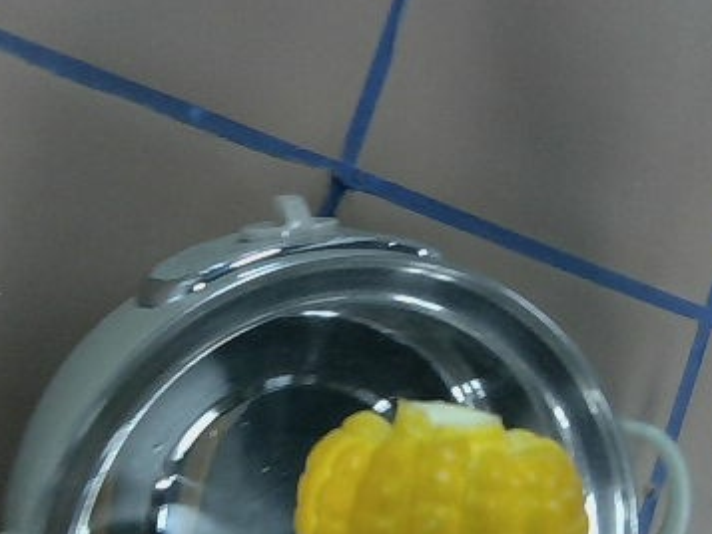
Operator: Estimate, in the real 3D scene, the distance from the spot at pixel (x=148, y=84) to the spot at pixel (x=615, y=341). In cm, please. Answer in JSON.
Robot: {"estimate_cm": 27.5}
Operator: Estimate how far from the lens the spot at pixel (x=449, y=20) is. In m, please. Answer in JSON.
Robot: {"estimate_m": 0.472}
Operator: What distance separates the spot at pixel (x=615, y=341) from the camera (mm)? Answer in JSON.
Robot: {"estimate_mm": 501}
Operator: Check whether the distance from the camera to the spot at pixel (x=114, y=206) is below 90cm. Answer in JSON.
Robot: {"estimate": true}
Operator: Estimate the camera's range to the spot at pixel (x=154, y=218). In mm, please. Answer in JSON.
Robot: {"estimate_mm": 421}
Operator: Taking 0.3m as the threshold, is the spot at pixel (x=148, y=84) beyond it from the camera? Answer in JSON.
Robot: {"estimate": true}
